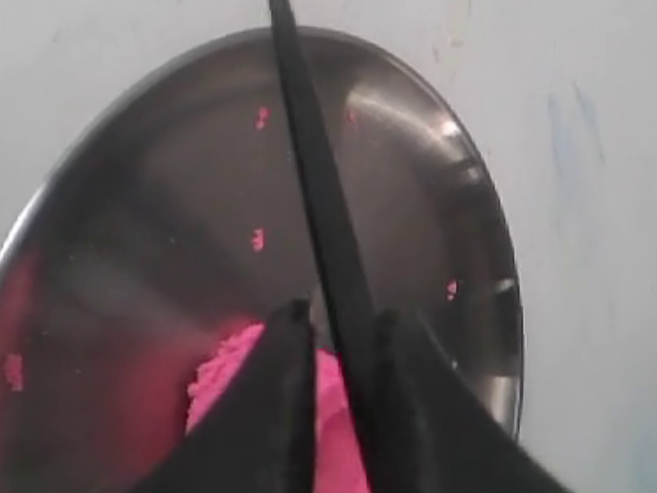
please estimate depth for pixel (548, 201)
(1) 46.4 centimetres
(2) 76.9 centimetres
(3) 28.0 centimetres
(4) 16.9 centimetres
(1) 46.4 centimetres

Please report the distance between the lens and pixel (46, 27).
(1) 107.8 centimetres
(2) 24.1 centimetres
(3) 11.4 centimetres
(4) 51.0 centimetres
(2) 24.1 centimetres

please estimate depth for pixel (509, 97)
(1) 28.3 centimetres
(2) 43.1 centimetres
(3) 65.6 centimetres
(2) 43.1 centimetres

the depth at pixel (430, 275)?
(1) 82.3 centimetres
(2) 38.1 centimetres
(2) 38.1 centimetres

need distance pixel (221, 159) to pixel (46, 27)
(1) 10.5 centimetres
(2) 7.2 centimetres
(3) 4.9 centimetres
(2) 7.2 centimetres

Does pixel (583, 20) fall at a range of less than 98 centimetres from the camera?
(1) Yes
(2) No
(1) Yes

